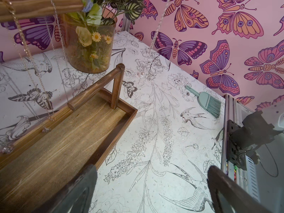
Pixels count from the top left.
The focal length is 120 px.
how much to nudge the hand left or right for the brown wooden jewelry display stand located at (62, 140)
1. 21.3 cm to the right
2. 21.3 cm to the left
2
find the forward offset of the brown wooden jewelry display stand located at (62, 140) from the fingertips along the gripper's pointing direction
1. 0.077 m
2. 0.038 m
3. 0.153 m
3
